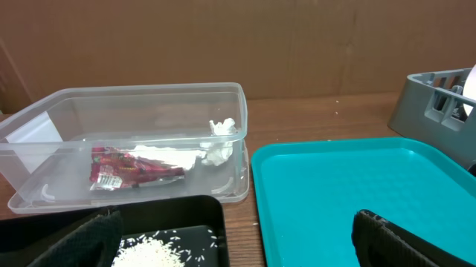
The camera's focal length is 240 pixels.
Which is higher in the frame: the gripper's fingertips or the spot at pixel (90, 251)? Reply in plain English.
In the frame, the gripper's fingertips appear higher than the spot at pixel (90, 251).
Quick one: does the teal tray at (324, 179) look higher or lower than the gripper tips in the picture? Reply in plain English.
The teal tray at (324, 179) is higher in the picture.
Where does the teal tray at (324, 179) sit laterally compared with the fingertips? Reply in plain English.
To line the gripper up with the teal tray at (324, 179), it needs to move 12.5 cm right.
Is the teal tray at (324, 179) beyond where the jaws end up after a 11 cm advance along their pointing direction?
yes
